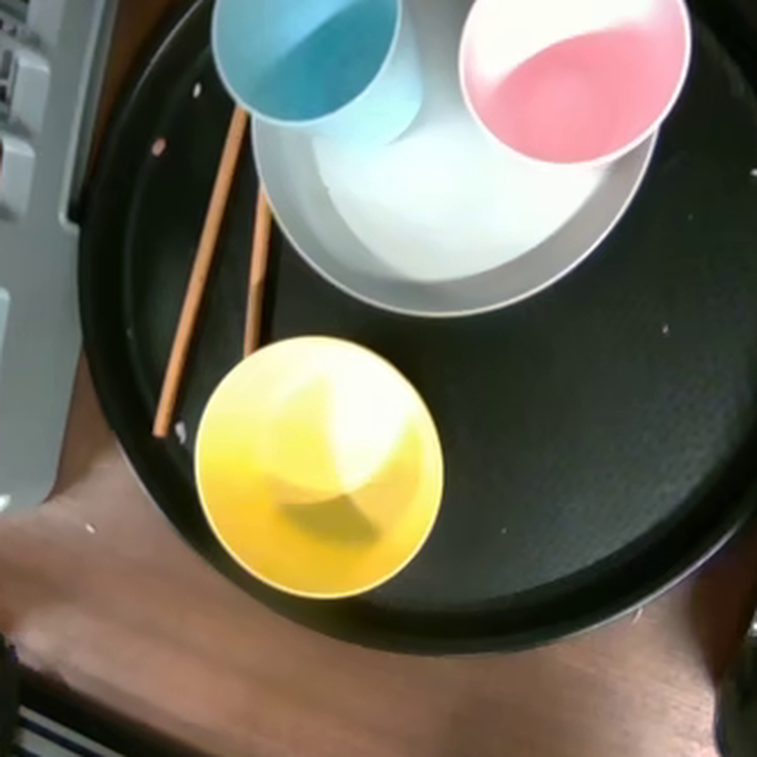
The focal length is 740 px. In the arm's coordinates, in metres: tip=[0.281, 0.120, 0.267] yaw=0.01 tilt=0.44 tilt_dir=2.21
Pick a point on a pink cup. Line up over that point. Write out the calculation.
Pink cup: at (571, 58)
Spot straight below the gripper: (521, 432)
Offset right in the image ≈ 0.020 m
Offset up in the image ≈ 0.148 m
Image right, in the arm's axes = (cos(yaw), sin(yaw)) = (cos(0.01), sin(0.01)) = (1.000, 0.010)
Image up, in the arm's axes = (-sin(yaw), cos(yaw)) = (-0.010, 1.000)
Move = offset right * image right + offset up * image up = 0.020 * (1.000, 0.010) + 0.148 * (-0.010, 1.000) = (0.019, 0.148) m
New position = tip + move = (0.281, 0.120) + (0.019, 0.148) = (0.300, 0.268) m
Distance to move = sqrt(0.019^2 + 0.148^2) = 0.149 m
Lined up already (within 0.02 m)? 0.149 >= 0.02, so no
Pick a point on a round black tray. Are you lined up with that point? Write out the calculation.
Round black tray: at (623, 395)
Spot straight below the gripper: (521, 432)
Offset right in the image ≈ 0.046 m
Offset up in the image ≈ 0.020 m
Image right, in the arm's axes = (cos(yaw), sin(yaw)) = (cos(0.01), sin(0.01)) = (1.000, 0.010)
Image up, in the arm's axes = (-sin(yaw), cos(yaw)) = (-0.010, 1.000)
Move = offset right * image right + offset up * image up = 0.046 * (1.000, 0.010) + 0.020 * (-0.010, 1.000) = (0.046, 0.020) m
New position = tip + move = (0.281, 0.120) + (0.046, 0.020) = (0.327, 0.140) m
Distance to move = sqrt(0.046^2 + 0.020^2) = 0.050 m
Lined up (within 0.02 m)? 0.050 >= 0.02, so no
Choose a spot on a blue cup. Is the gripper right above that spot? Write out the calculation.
Blue cup: at (318, 64)
Spot straight below the gripper: (521, 432)
Offset right in the image ≈ -0.081 m
Offset up in the image ≈ 0.158 m
Image right, in the arm's axes = (cos(yaw), sin(yaw)) = (cos(0.01), sin(0.01)) = (1.000, 0.010)
Image up, in the arm's axes = (-sin(yaw), cos(yaw)) = (-0.010, 1.000)
Move = offset right * image right + offset up * image up = -0.081 * (1.000, 0.010) + 0.158 * (-0.010, 1.000) = (-0.083, 0.157) m
New position = tip + move = (0.281, 0.120) + (-0.083, 0.157) = (0.198, 0.277) m
Distance to move = sqrt((-0.083)^2 + 0.157^2) = 0.178 m
Lined up (within 0.02 m)? 0.178 >= 0.02, so no
